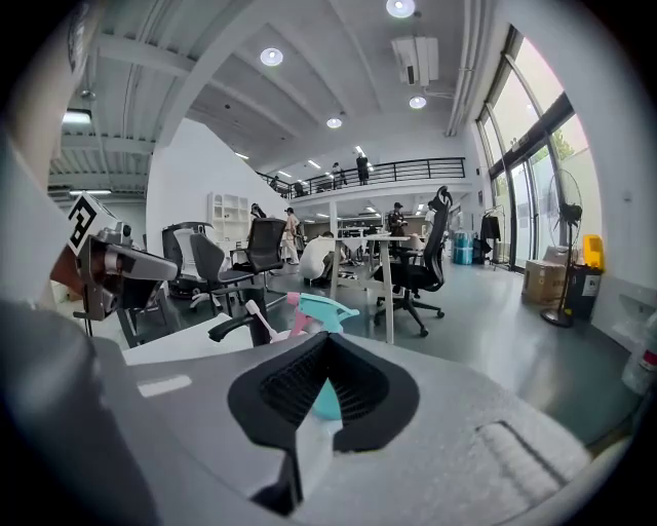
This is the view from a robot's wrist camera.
Q1. Not the pixel distance, the real one: how far is the surface at <453, 193> from the surface at <290, 122>?
A1. 22.0 ft

Q2. Not the pixel distance, the real one: how far is the surface at <286, 160> from the surface at <249, 124>?
A2. 7.6 ft

Q3. Not the pixel distance, the real one: how far is the surface at <462, 240> from the surface at <317, 253>?
A3. 13.0 ft

Q4. What's the depth of the surface at <290, 122> in this frame?
A4. 16.4 ft

